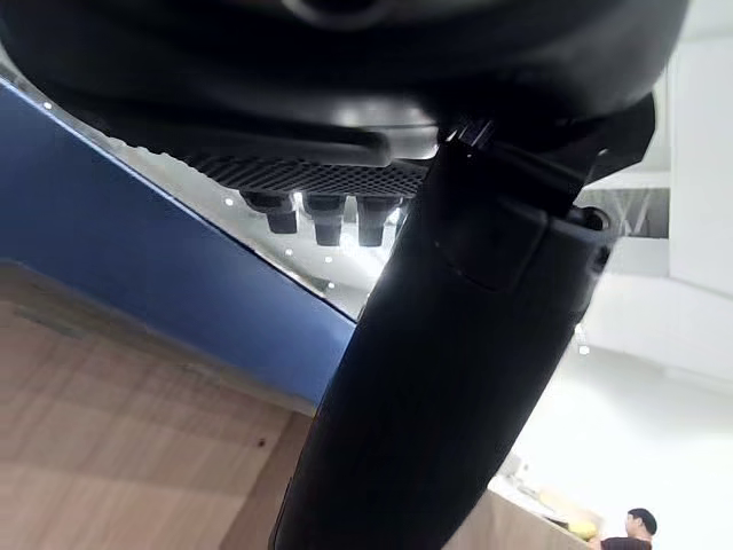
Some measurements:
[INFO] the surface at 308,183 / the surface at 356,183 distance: 0.5 in.
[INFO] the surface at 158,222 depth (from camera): 4.9 in.
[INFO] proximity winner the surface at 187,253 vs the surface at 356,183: The surface at 356,183.
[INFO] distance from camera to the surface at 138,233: 4.7 in.
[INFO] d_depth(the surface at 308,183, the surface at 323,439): 1.0 in.
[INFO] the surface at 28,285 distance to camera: 4.6 in.
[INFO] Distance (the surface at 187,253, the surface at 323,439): 4.1 in.
